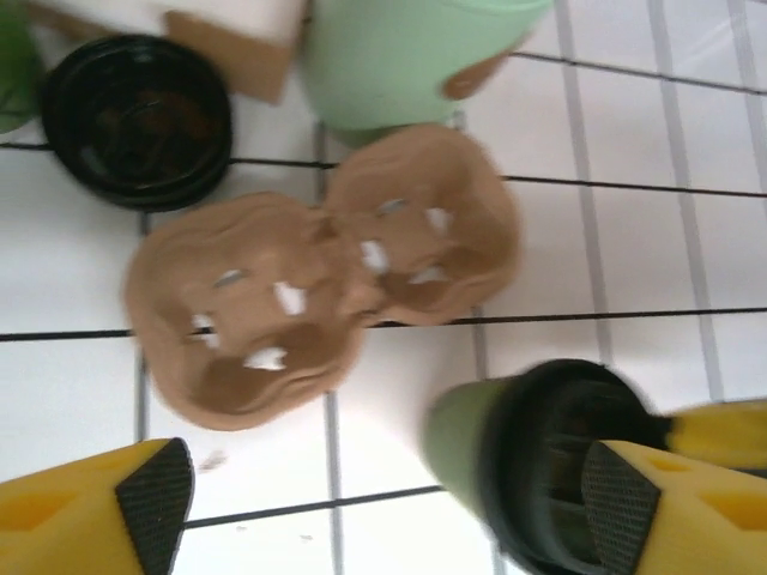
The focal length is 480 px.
Operator: how far should the hand go to the side and up or down to be in front of the black lid near (137, 110)
Robot: That's 13.1 centimeters left and 4.7 centimeters up.
Operator: Where along the depth axis is the brown pulp cup carrier near (416, 200), counting from the camera?
Robot: 30.4 centimeters from the camera.
Operator: With 8.5 centimeters more along my pointing direction, would I still be short of the black lid near (137, 110)? Write 1 for yes and 0 for no.
Robot: 1
Operator: Within 1 centimeter, is the end effector aimed at the brown pulp cup carrier near (416, 200)? Write 1 for yes and 0 for no.
Robot: 0
